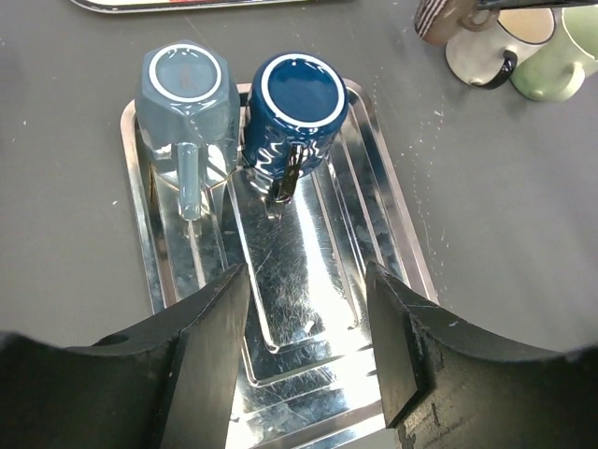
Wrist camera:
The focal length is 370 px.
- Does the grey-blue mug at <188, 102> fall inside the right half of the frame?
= no
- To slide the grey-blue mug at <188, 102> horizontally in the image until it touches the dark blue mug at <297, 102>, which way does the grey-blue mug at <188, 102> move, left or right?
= right
